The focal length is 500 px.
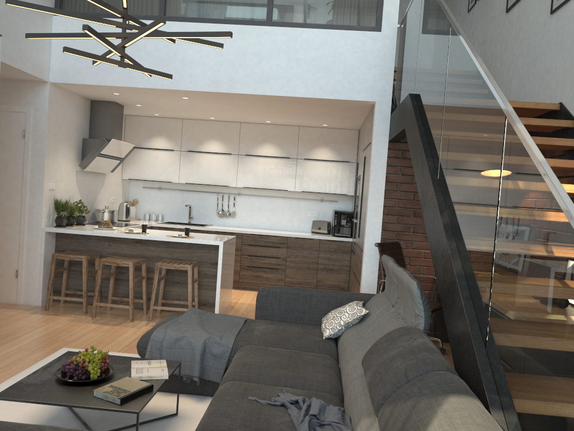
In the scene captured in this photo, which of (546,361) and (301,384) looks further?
(301,384)

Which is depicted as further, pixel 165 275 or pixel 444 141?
pixel 165 275

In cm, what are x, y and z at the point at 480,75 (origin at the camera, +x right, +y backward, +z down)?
(90, -231, -65)

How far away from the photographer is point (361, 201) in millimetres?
5835

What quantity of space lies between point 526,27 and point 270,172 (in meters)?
3.74

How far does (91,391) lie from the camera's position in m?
2.45

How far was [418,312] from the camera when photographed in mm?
2560

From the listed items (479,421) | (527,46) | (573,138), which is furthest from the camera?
(527,46)

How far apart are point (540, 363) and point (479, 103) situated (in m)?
1.25

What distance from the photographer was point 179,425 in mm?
2864

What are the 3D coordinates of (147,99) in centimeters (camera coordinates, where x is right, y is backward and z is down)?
(-166, -592, -138)

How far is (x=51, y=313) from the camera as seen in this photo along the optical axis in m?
5.09

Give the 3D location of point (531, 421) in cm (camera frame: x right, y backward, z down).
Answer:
(75, -153, 63)

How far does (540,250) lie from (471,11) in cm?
615

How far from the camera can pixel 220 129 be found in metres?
7.27

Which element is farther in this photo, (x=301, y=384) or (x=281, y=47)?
(x=281, y=47)

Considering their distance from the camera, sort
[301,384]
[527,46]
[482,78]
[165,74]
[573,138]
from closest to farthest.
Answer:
[482,78] → [301,384] → [165,74] → [573,138] → [527,46]

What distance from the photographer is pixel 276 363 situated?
2.85m

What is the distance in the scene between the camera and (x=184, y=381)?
3.29 meters

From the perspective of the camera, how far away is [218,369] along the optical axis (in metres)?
3.24

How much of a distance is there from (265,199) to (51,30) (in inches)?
142

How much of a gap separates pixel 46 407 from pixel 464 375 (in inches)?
94.4

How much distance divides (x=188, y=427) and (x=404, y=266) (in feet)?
9.44
